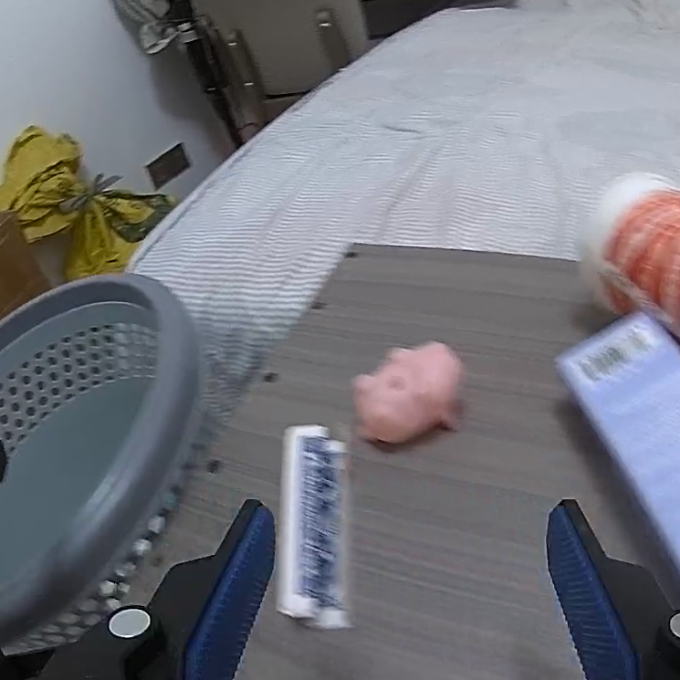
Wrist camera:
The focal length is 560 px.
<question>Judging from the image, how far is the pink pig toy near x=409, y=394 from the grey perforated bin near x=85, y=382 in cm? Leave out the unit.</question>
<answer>31.1</answer>
